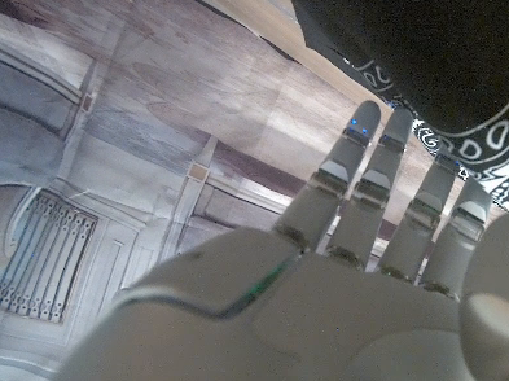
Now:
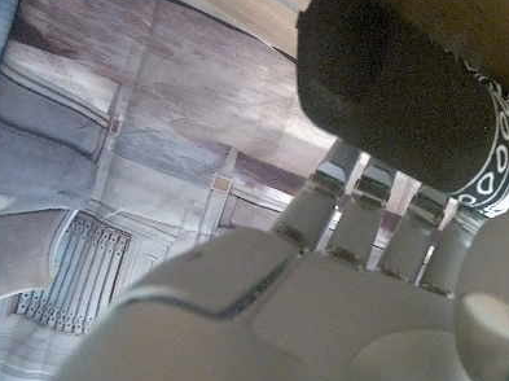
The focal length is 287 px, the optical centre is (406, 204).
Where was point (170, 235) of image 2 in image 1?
[140, 221]
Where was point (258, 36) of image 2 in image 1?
[245, 25]
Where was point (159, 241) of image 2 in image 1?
[129, 227]
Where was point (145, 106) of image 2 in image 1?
[121, 86]
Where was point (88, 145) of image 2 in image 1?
[56, 121]
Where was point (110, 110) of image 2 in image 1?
[83, 86]
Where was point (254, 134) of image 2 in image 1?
[235, 124]
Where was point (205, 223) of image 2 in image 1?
[178, 211]
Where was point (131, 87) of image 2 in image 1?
[107, 64]
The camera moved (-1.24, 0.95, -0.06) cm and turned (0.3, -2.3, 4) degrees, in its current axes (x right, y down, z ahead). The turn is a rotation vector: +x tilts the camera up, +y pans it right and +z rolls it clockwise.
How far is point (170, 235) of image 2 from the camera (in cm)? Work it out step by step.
Match in image 1: (140, 221)
Lens distortion: small
Without the rotation = (140, 221) rotated by (-0.3, 2.3, -4) degrees = (162, 239)
Shift in x = 162 - 170 = -8 px, too small to triangulate
Depth ~ 48.3 cm
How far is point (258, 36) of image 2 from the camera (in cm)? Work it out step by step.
Match in image 1: (245, 25)
Lens distortion: small, but non-square pixels can throw off triangulation
Depth ~ 45.8 cm
